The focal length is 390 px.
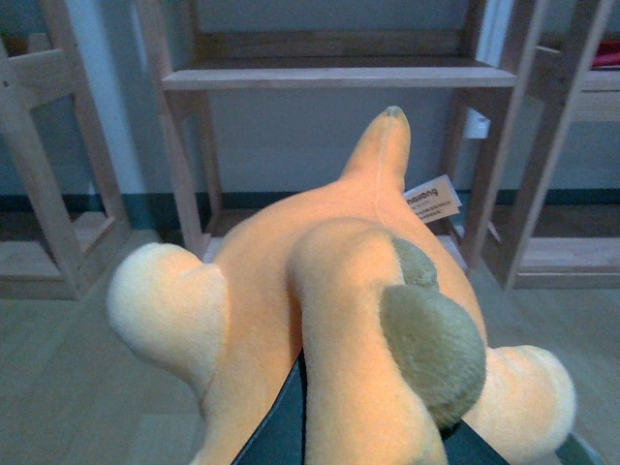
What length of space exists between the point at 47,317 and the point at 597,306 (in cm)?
123.6

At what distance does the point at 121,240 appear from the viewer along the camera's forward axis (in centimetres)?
109.1

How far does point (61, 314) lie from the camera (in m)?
0.85

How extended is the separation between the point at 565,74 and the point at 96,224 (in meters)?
1.14

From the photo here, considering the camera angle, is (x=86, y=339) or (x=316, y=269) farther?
(x=86, y=339)

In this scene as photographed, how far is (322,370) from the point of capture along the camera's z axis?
0.07 meters

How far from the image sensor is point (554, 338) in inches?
31.52

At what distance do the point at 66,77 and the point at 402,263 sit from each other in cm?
101.8

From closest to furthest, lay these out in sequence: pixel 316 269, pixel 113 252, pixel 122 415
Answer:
pixel 316 269 → pixel 122 415 → pixel 113 252

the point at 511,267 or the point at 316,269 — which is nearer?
the point at 316,269

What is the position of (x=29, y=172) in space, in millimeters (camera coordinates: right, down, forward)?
(-562, -128, 765)

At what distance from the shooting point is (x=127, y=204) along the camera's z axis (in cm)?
116.8

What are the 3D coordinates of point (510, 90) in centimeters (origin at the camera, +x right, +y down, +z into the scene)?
(37.9, -27.8, 72.6)

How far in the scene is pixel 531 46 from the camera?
67.4 centimetres

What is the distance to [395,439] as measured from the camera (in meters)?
0.06

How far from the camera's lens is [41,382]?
72.4 cm

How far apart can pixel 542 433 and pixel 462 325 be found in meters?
0.11

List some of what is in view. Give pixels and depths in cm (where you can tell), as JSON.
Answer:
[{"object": "white tag", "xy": [433, 201]}, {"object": "orange-yellow plush animal", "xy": [320, 291], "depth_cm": 8.0}]
